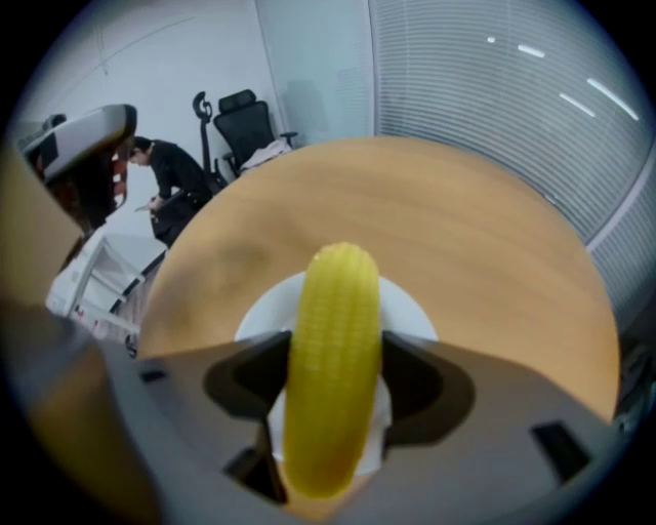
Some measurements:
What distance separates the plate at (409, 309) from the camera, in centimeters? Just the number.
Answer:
10.8
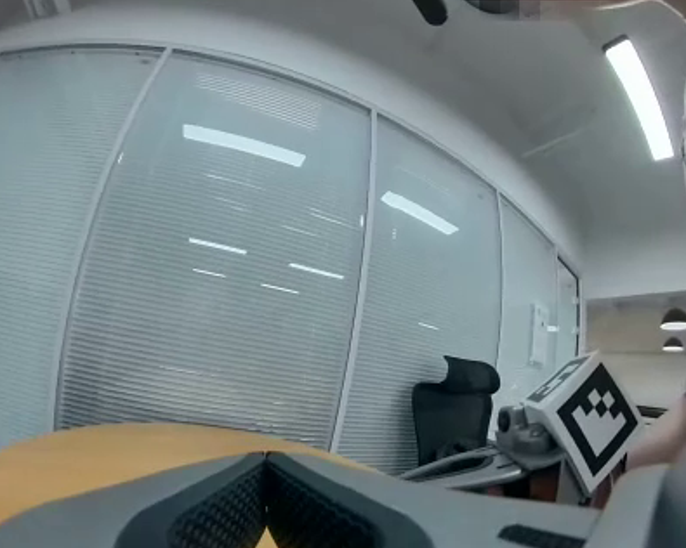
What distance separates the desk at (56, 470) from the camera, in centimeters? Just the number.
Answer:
19.7
